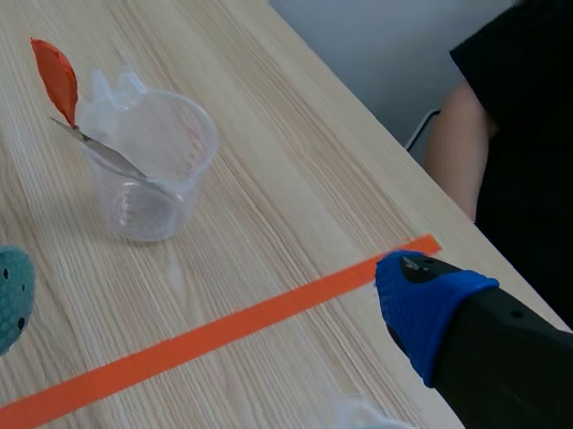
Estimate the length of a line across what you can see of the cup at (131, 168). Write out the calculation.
Physical size ≈ 10.8 cm
Edge pixels: (109, 225), (162, 91)
Size in the image = √((162 - 109)² + (225 - 91)²) = 144 px
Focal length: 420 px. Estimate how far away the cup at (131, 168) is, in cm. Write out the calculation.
Depth = focal length · physical size / size in the image = 420 · 10.8 / 144 = 31.5 cm
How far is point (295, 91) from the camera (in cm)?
49.7
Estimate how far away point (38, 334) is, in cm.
27.7
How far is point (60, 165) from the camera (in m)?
0.36
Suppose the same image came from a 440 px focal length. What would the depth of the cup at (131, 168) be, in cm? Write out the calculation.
Depth = focal length · physical size / size in the image = 440 · 10.8 / 144 = 33.0 cm
